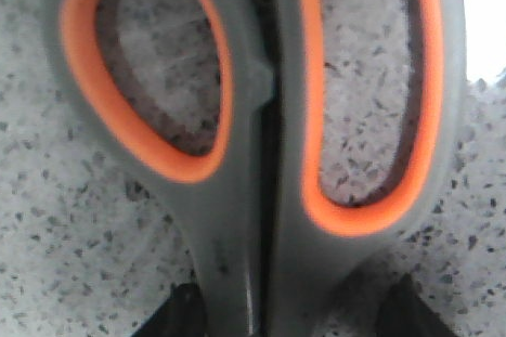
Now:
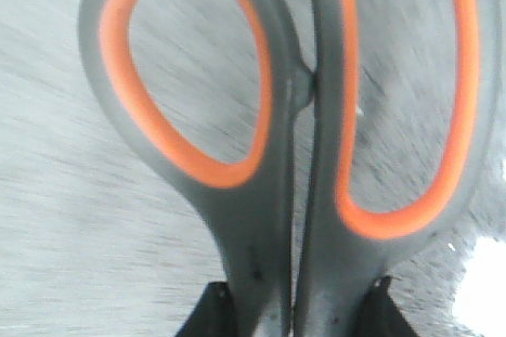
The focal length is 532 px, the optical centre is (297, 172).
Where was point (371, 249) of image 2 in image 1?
moved
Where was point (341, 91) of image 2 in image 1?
moved
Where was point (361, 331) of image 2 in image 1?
on the gripper
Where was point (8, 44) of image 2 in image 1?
out of view
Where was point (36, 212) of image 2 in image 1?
out of view
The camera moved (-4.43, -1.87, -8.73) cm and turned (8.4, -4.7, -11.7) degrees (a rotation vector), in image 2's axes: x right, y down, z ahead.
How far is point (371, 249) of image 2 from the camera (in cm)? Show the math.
In image 1: it moved, so can't triangulate
Depth: about 10.1 cm
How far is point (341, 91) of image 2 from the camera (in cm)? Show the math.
In image 1: it moved, so can't triangulate
Depth: about 9.2 cm
